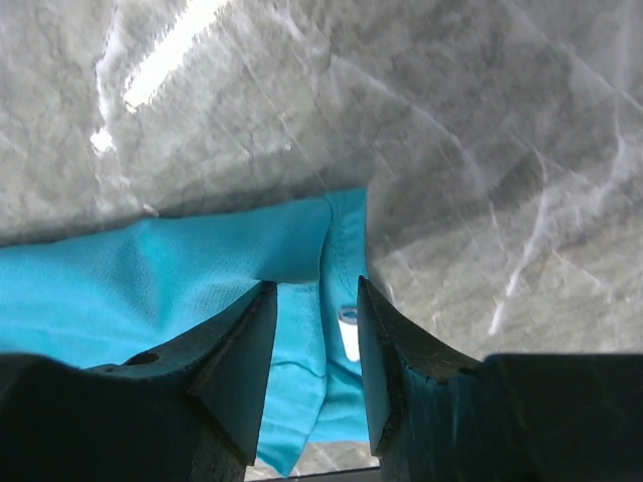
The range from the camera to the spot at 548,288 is 15.6 centimetres.
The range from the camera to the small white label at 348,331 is 17.5 centimetres.
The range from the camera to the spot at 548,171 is 12.0 centimetres.
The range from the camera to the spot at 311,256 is 14.3 centimetres.
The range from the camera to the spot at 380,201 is 13.7 centimetres.
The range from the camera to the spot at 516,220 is 13.5 centimetres.
